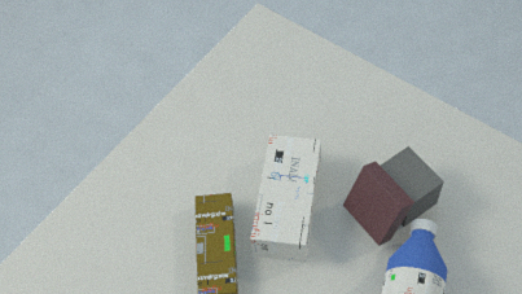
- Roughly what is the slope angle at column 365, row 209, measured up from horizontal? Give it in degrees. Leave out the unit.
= 67
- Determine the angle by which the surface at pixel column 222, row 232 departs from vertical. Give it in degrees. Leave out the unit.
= 90
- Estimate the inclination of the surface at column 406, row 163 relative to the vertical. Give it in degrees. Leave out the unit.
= 90
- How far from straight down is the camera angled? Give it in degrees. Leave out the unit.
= 33
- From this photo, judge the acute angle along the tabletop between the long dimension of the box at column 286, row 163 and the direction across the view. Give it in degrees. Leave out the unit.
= 81
